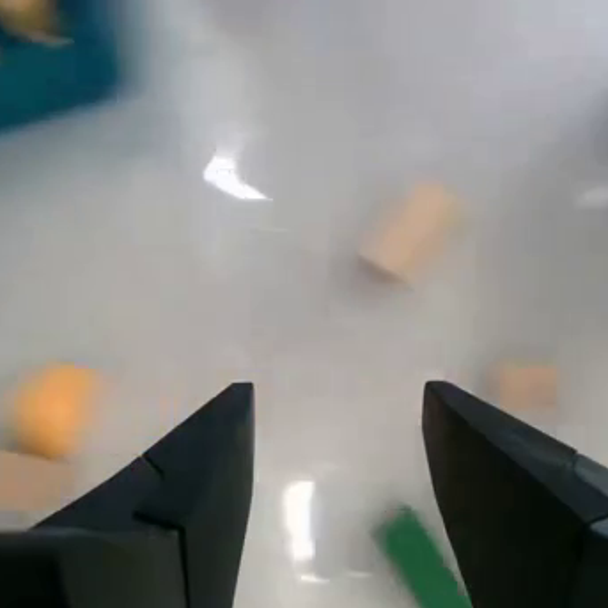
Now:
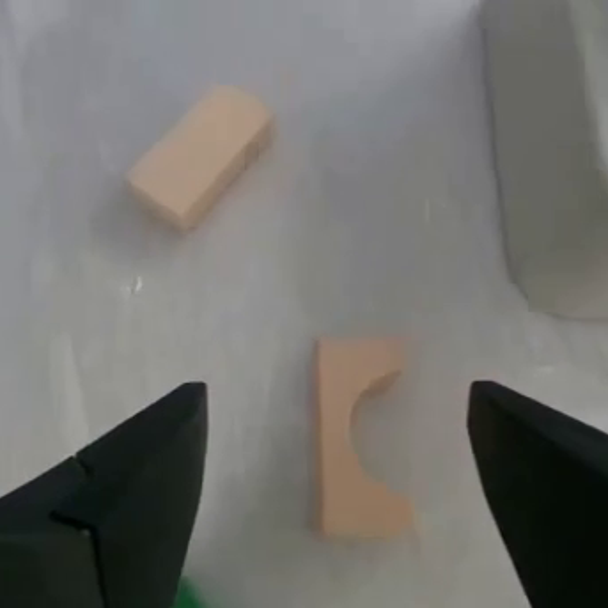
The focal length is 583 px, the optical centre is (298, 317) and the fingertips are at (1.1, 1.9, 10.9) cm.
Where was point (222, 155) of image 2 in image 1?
[423, 231]
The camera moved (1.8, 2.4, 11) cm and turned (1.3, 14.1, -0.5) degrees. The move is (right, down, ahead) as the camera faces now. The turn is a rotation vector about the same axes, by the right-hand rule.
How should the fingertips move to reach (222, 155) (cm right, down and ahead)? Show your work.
Match in image 1: (423, 231)
Lens distortion: small
Without the rotation = (423, 231) rotated by (-1.3, -14.1, 0.5) degrees = (278, 247)
Disparity in y = 247 - 155 = 92 px
Pixels from centre = 247 - 317 = -70 px
Depth = (focal length · move down - pixels from centre · move ahead) / disparity = (583 · 2.4 - (-70) · 11) / 92 = (1399.2 - (-770)) / 92 = 2169.2 / 92 = 23.6 cm
Right of the camera = (x - centre x) · depth / focal length = (222 - 298) · 23.6 / 583 = -3.1 cm
Down from the camera = (y - centre y) · depth / focal length = (155 - 317) · 23.6 / 583 = -6.6 cm
Offset = (right, down, depth) - fingertips = (-3.1, -6.6, 23.6) - (1.1, 1.9, 10.9) = (-4.2, -8.5, 12.7) cm
Between the fingers? no
